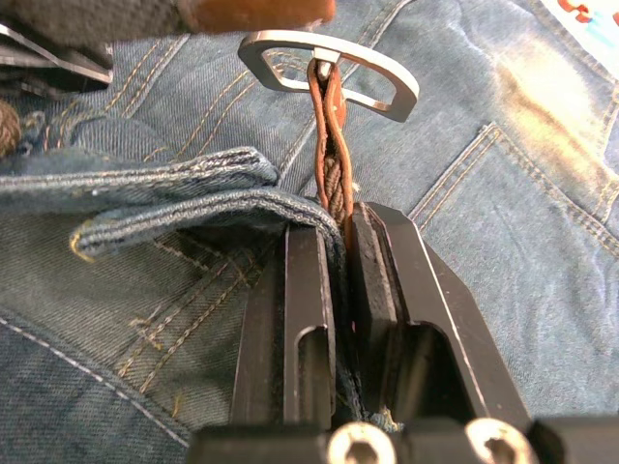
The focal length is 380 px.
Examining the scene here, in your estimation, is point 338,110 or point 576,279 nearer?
point 338,110

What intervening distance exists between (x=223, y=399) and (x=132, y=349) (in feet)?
0.10

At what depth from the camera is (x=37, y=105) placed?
0.13m

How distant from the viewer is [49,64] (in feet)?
0.32

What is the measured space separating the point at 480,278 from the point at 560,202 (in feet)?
0.31

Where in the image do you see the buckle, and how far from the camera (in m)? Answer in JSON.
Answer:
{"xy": [329, 72], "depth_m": 0.091}

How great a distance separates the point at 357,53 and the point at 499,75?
20.9 centimetres

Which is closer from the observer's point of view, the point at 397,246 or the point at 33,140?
the point at 397,246

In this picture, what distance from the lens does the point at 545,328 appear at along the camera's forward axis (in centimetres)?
18.7

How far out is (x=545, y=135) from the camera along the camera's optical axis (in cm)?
25.0

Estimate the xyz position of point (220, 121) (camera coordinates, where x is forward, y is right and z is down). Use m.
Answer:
(0.162, -0.038, -0.046)

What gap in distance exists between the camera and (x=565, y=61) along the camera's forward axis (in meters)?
0.33

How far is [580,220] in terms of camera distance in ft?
0.76

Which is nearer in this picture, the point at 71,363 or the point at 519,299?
the point at 71,363

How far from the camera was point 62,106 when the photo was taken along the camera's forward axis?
5.50 inches

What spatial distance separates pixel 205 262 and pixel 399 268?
70 millimetres

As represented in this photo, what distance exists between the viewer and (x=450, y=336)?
5.7 cm

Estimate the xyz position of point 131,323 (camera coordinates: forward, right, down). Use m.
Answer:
(0.107, -0.051, 0.027)
